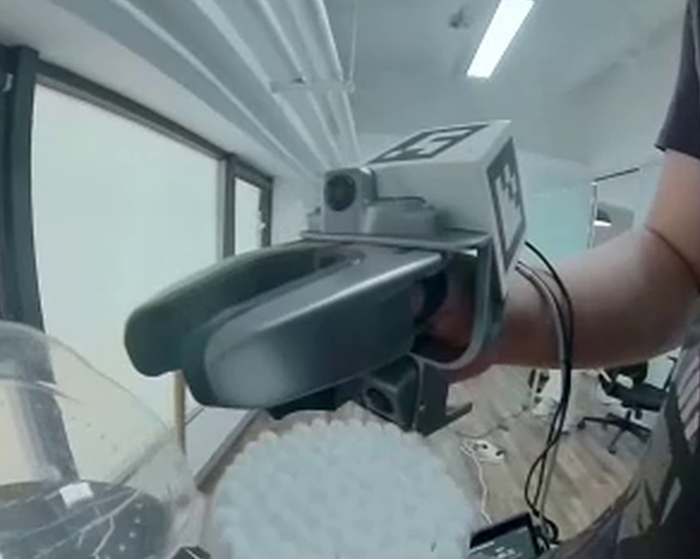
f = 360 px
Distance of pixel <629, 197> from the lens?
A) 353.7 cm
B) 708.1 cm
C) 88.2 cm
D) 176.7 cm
A
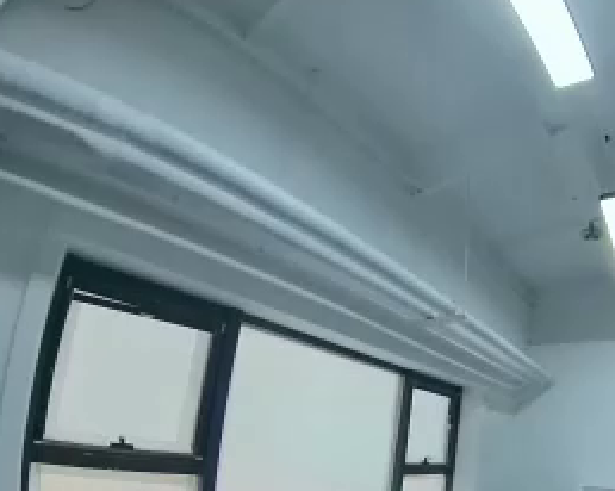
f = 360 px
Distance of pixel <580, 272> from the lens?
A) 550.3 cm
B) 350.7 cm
B
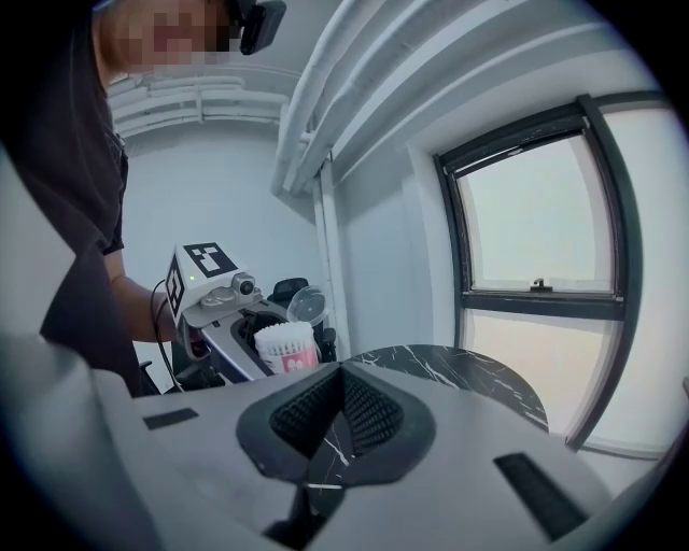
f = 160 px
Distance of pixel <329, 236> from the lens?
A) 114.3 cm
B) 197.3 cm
A
